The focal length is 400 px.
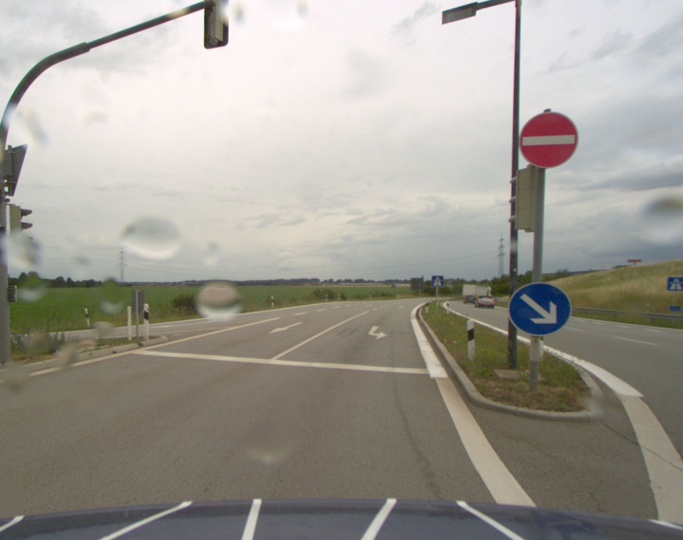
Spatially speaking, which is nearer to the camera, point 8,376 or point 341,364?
point 8,376

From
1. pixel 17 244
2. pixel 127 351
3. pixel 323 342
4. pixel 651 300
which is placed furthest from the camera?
pixel 651 300

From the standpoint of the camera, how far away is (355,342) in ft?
43.3

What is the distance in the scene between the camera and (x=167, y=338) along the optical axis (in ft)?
41.4

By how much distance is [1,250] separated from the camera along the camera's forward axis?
6.76m

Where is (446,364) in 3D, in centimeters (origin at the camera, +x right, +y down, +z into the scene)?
(219, 212, 934)

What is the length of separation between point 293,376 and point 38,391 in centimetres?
468

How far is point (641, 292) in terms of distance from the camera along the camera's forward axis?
41.9m

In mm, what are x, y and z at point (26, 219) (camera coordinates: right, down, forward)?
(-6810, -1122, 7503)

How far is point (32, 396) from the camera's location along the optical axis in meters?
5.47

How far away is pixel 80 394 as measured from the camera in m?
5.70

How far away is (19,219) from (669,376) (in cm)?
1393

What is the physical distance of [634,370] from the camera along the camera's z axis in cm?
1010

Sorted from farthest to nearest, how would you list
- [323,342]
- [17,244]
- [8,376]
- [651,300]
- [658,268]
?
[658,268], [651,300], [323,342], [17,244], [8,376]

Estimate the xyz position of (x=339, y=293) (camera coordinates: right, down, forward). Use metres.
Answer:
(-0.94, 3.99, 67.04)

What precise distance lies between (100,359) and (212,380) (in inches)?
138

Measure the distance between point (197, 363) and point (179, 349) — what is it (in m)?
2.18

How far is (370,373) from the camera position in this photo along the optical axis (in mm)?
8562

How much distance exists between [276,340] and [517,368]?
7.00 meters

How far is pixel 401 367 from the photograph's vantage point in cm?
932

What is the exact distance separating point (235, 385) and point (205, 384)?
0.56 m

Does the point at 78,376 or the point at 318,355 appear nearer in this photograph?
the point at 78,376
